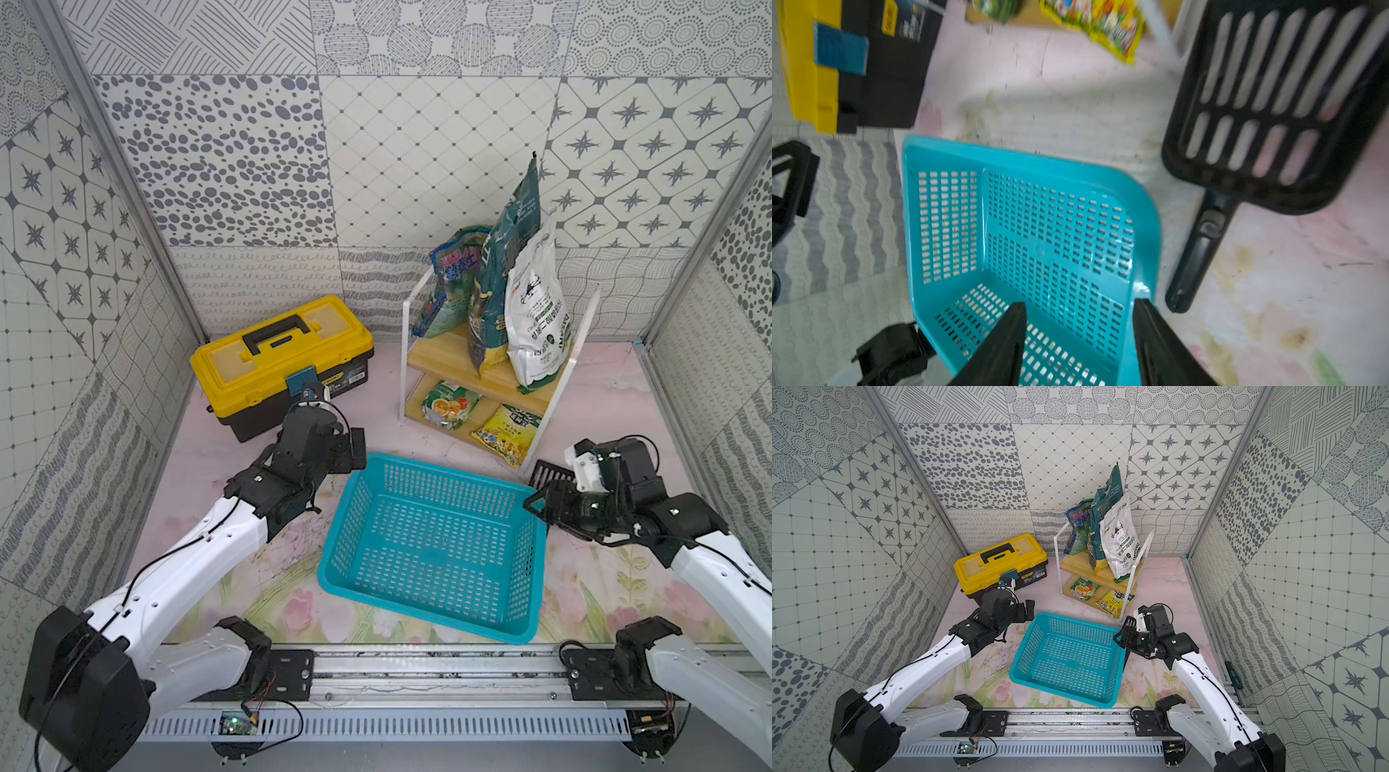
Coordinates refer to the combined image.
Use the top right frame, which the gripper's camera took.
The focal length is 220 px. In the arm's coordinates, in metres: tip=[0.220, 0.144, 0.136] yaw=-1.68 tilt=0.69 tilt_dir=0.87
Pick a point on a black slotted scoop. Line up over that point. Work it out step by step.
Black slotted scoop: pixel (1273, 100)
Spot straight below the gripper: (1159, 234)
Error right in the picture ≈ 0.072 m
Error up in the picture ≈ 0.102 m
Picture right, in the arm's axes = (cos(yaw), sin(yaw)) = (cos(-1.68), sin(-1.68)) = (-0.109, -0.994)
Picture up, in the arm's axes = (-sin(yaw), cos(yaw)) = (0.994, -0.109)
Move = error right * picture right + error up * picture up = 0.072 * (-0.109, -0.994) + 0.102 * (0.994, -0.109) = (0.094, -0.083) m
Goal = tip + move = (0.220, 0.144) + (0.094, -0.083) = (0.314, 0.061) m
Distance to move = sqrt(0.094^2 + (-0.083)^2) = 0.125 m
Lined up before moving (within 0.02 m)? 0.125 >= 0.02, so no
